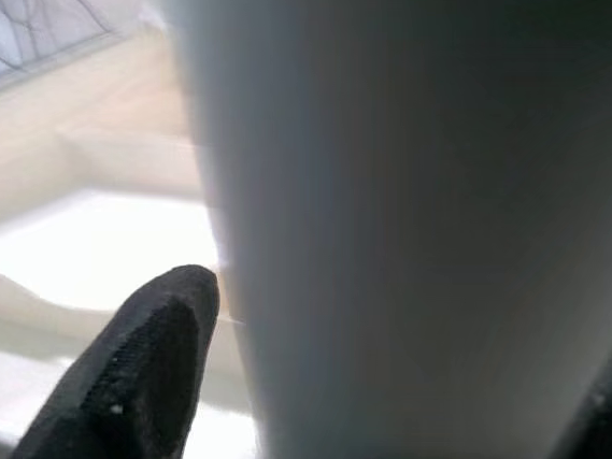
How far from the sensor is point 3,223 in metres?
0.284

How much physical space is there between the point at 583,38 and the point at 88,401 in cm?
8.9

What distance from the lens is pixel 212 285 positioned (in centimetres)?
8.7

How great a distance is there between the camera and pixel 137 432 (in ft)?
0.196

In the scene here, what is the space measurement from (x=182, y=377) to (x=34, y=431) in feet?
0.075

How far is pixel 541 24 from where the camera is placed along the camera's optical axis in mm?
65

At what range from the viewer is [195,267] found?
94 millimetres

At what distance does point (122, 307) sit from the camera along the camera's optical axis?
0.081 meters

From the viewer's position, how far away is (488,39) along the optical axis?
0.217 feet

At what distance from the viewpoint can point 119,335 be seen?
6.8 centimetres

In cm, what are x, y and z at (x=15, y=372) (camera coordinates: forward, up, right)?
(17.1, -5.7, -11.5)

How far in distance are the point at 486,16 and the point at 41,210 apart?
1.021 feet

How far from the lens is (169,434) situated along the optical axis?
0.067 m

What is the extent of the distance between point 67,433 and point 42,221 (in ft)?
0.889

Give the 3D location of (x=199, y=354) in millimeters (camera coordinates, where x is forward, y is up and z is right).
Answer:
(83, -24, -20)

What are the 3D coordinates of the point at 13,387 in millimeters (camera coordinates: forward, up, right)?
(164, -60, -111)
